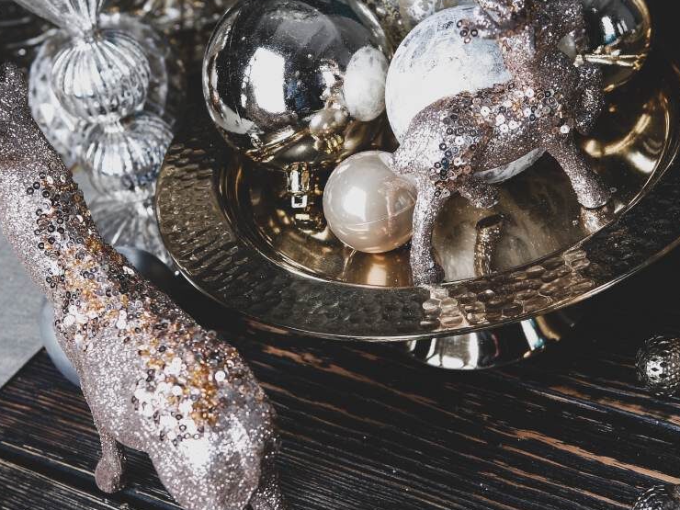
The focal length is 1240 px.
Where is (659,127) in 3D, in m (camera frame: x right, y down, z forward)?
(0.19, -0.08, 0.74)

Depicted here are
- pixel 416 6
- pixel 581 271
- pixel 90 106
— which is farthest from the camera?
pixel 90 106

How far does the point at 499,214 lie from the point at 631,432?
14 centimetres

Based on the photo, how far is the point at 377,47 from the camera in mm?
737

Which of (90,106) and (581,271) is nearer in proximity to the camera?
(581,271)

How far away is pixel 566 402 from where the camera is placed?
28.0 inches

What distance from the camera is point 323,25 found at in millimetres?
718

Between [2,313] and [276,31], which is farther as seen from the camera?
[2,313]

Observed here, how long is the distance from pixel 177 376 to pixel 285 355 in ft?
0.75

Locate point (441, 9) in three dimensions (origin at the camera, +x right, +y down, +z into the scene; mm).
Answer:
(62, -149, 750)

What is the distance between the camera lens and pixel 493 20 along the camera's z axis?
61 cm

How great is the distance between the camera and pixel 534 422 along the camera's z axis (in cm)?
70

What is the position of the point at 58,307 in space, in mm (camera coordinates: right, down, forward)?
(-139, 26, 619)

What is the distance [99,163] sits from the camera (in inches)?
35.9

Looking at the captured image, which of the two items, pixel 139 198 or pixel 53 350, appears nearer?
pixel 53 350

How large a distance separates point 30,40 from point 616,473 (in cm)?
69

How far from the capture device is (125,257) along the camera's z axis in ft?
2.35

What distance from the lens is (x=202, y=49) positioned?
108cm

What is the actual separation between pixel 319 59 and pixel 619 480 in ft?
0.95

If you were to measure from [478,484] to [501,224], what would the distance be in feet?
0.49

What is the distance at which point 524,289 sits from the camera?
629mm

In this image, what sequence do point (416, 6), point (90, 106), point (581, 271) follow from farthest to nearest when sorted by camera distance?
point (90, 106)
point (416, 6)
point (581, 271)

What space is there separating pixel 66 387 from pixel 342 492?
0.22m
